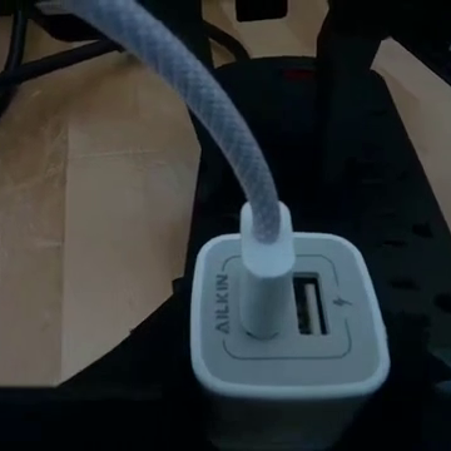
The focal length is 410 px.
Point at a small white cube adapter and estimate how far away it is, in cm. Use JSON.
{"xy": [290, 348], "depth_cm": 6.8}
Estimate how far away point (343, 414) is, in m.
0.069
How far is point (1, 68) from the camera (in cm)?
32.6
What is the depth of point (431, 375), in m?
0.059
